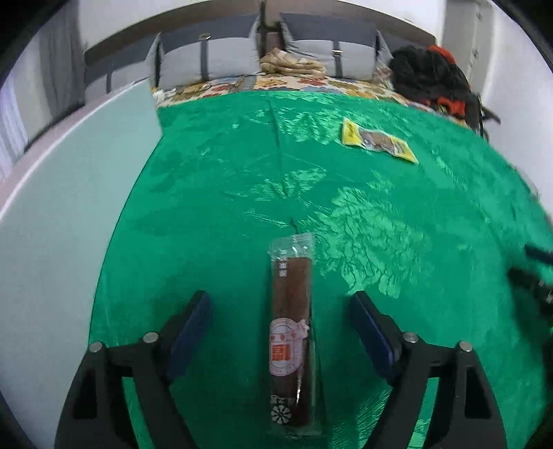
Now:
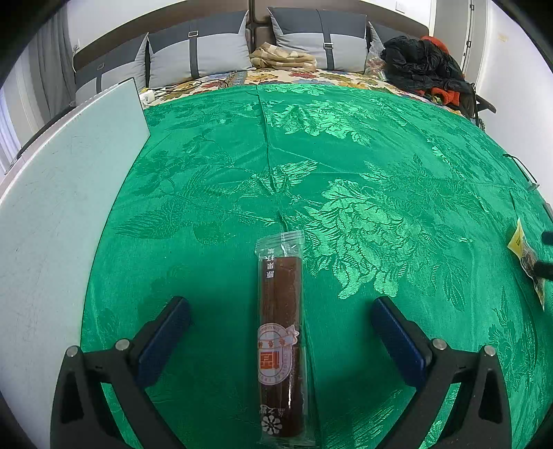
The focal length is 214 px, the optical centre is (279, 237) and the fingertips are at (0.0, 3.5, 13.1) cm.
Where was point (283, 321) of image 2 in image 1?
[295, 316]
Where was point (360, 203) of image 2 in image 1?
[367, 210]
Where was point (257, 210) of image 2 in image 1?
[270, 214]
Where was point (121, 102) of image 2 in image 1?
[136, 101]
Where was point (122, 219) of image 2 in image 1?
[137, 215]
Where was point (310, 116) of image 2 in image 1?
[320, 125]
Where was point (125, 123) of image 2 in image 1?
[139, 123]
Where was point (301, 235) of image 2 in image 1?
[312, 237]
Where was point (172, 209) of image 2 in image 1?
[187, 208]
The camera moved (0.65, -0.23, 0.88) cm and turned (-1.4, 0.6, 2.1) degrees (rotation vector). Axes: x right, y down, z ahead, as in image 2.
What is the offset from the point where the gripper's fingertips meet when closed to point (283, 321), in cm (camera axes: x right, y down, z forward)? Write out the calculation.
In image 1: (295, 316)
Lens distortion: too large to triangulate
Depth ≈ 9.6 cm
Right of the camera ≈ 0.2 cm
Down from the camera ≈ 4.0 cm
Offset = (right, down, depth) - fingertips = (0.2, 4.0, 9.6) - (0.0, 3.5, 13.1) = (0.2, 0.5, -3.5) cm
Between the fingers? maybe
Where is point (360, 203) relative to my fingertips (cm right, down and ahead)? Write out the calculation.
In image 1: (367, 210)
Lens distortion: small
Without the rotation = (367, 210) rotated by (1.4, -0.6, -2.1) degrees = (364, 202)
Shift in x = 364 - 360 = 4 px, too small to triangulate
Depth ≈ 15.7 cm
Right of the camera ≈ 6.3 cm
Down from the camera ≈ -2.7 cm
Offset = (right, down, depth) - fingertips = (6.3, -2.7, 15.7) - (0.0, 3.5, 13.1) = (6.3, -6.2, 2.6) cm
Between the fingers? no
